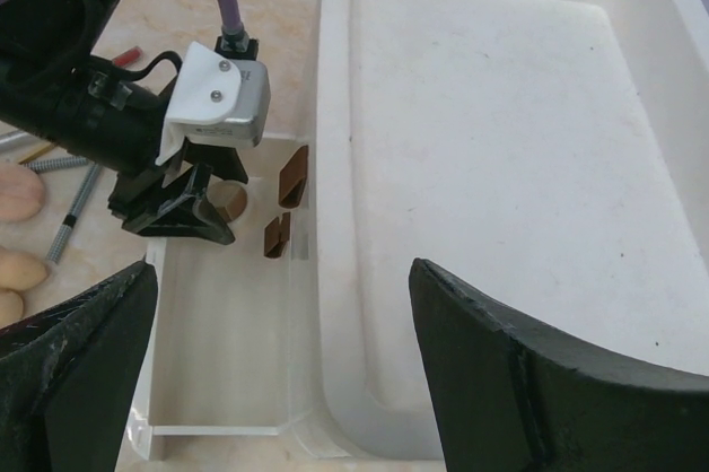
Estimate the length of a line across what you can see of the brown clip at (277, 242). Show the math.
Actual size ≈ 2.9 cm
Opposite edges: (277, 217), (277, 258)
Size in pixels = 258 − 217 = 41 px
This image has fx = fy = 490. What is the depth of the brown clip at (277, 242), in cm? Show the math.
Depth = focal length × actual size ÷ size in pixels = 490 × 2.9 ÷ 41 = 34.7 cm
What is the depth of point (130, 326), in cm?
12.3
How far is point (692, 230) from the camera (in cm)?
23.2
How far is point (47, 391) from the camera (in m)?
0.082
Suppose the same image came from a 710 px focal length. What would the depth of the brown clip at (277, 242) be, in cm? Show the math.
Depth = focal length × actual size ÷ size in pixels = 710 × 2.9 ÷ 41 = 50.2 cm
